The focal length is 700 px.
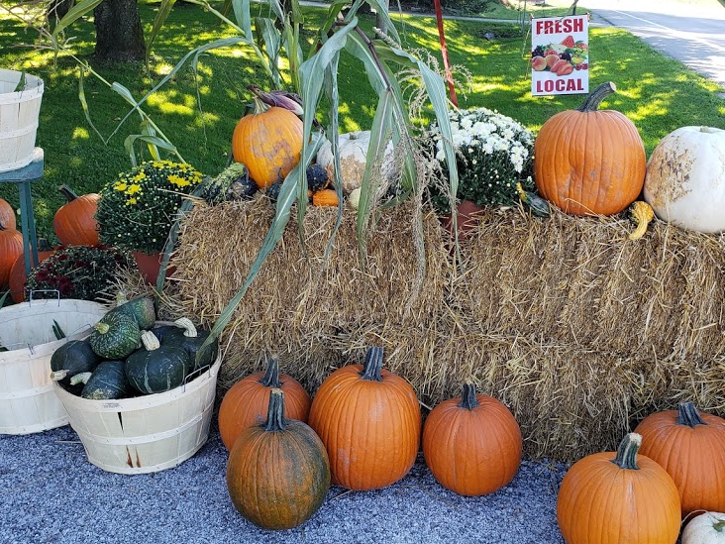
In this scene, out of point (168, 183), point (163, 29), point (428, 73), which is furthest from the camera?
point (163, 29)

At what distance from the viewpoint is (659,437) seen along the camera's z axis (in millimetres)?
2556

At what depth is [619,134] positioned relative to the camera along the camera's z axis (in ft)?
8.64

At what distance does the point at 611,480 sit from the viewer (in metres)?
2.31

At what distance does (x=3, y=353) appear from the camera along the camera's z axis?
2.92 metres

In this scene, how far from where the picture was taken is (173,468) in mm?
2943

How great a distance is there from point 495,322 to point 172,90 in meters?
6.48

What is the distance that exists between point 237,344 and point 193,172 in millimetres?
922

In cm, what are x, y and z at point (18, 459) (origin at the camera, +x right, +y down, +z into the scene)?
(-141, 77, 300)

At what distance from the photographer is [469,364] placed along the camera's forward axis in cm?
296

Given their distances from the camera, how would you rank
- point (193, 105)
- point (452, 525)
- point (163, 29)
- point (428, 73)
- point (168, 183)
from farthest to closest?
1. point (163, 29)
2. point (193, 105)
3. point (168, 183)
4. point (452, 525)
5. point (428, 73)

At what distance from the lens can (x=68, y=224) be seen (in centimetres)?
417

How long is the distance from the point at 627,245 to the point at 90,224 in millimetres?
2992

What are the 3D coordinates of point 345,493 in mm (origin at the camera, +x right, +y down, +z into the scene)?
(-66, 877, 2810)

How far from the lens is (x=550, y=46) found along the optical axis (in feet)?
22.4

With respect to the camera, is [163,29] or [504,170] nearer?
[504,170]

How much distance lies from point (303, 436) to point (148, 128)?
88.5 inches

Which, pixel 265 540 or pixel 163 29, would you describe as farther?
pixel 163 29

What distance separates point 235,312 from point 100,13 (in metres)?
6.86

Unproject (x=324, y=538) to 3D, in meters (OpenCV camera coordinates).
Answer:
(-0.13, 0.96, 2.56)

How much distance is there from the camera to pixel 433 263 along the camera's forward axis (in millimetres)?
2837

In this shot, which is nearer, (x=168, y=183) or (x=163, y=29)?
(x=168, y=183)

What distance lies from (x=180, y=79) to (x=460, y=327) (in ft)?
22.6
